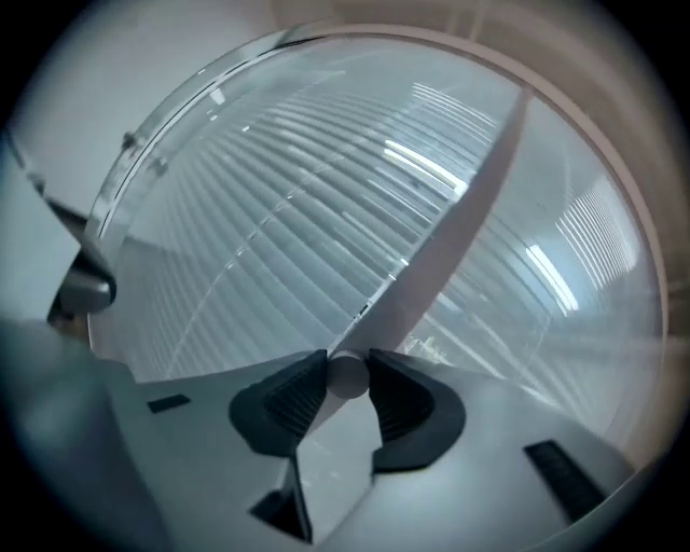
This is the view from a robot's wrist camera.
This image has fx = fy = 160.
Q1. For this image, determine the depth of the wand near [347, 375]. [millimeters]
A1. 105 mm

Q2. For this image, determine the depth of point [423, 305]. [millimeters]
A2. 109 mm

Q3. For this image, determine the depth of point [291, 228]. [millimeters]
A3. 158 mm

Q4. For this image, determine the depth of point [293, 280]. [millimeters]
A4. 145 mm

